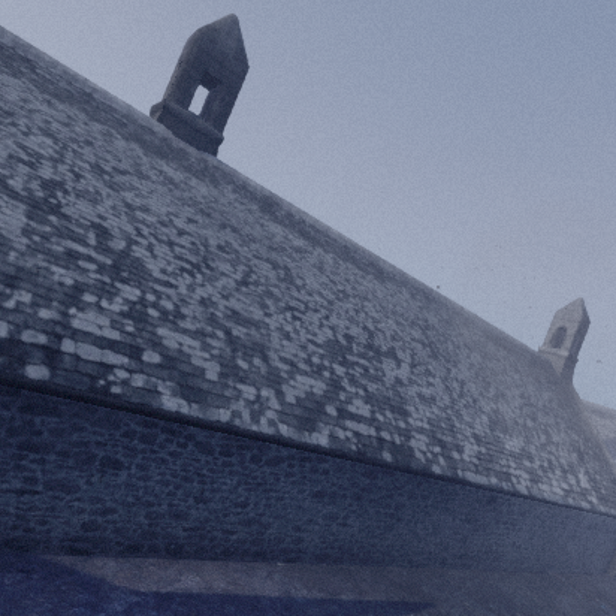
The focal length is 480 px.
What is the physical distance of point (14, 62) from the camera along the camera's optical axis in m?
12.4

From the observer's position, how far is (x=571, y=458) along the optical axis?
19.8 metres

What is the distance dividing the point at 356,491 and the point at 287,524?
1.94m

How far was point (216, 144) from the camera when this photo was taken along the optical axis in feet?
50.4

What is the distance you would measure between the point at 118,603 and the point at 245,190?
38.3ft

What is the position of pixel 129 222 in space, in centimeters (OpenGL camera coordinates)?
(-392, 186, -1144)

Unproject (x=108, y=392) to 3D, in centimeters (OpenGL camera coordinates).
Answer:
(-330, -146, -837)

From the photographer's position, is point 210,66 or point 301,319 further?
point 210,66

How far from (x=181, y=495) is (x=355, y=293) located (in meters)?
9.01

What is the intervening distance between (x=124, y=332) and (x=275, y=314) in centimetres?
429

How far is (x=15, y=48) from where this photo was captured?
1261 centimetres

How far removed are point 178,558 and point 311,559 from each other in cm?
336

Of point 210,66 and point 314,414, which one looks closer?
point 314,414

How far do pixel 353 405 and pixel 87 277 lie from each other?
6.72 meters

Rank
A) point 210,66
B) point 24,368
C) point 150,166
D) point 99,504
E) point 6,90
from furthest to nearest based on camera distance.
point 210,66, point 150,166, point 6,90, point 99,504, point 24,368

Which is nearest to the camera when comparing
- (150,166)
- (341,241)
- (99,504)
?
(99,504)

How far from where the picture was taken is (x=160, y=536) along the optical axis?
928cm

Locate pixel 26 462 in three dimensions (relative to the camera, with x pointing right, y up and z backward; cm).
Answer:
(-446, -252, -801)

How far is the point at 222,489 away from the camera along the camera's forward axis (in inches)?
385

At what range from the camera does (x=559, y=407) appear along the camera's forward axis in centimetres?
2258

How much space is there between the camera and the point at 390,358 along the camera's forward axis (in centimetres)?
1503

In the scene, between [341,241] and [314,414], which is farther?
[341,241]

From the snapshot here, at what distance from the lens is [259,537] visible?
10394mm
